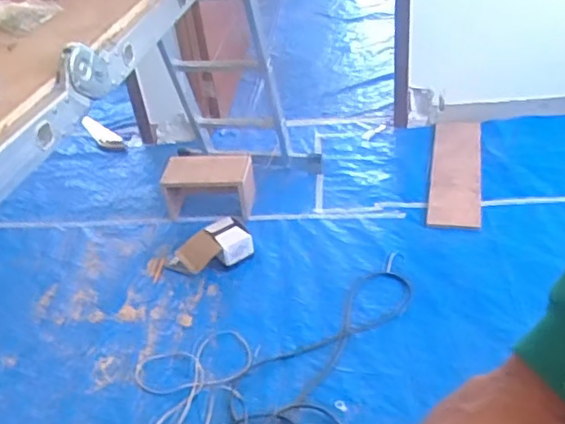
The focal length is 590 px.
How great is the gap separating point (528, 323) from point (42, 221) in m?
1.679

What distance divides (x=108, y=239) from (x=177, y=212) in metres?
0.252

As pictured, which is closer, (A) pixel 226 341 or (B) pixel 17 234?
(A) pixel 226 341

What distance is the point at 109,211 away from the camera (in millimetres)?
2183

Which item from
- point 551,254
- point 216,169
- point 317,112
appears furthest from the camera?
point 317,112

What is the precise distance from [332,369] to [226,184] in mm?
788

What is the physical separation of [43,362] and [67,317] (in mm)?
163

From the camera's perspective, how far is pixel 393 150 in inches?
90.76

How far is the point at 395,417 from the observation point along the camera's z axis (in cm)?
143.9

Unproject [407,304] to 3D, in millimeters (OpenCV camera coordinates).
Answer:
(354, 261, 1681)

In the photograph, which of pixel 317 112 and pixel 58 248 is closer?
pixel 58 248

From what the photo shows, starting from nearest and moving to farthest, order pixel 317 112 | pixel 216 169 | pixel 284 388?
pixel 284 388
pixel 216 169
pixel 317 112

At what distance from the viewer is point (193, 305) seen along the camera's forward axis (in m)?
1.777

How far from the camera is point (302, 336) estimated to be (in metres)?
1.639

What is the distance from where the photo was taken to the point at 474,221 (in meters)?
1.974

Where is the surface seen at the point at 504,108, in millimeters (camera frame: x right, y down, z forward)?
(872, -409, 2330)

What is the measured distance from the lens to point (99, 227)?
6.944 ft

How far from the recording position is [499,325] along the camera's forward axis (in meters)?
1.635

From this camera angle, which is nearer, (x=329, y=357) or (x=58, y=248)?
(x=329, y=357)

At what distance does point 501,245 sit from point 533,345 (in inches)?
58.68

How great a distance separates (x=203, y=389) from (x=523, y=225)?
1.124 metres

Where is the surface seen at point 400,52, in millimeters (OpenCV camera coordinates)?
(472, -639, 2373)

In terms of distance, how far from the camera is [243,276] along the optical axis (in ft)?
6.114
